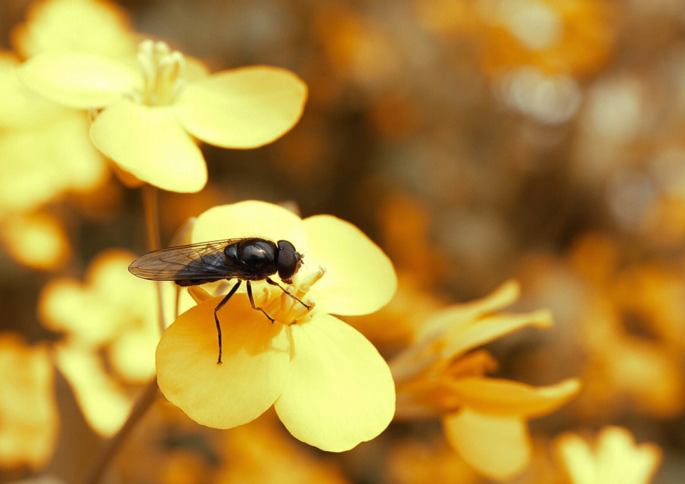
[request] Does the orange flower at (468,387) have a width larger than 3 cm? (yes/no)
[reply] No
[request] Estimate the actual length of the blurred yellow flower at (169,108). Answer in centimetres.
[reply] 1.5 cm
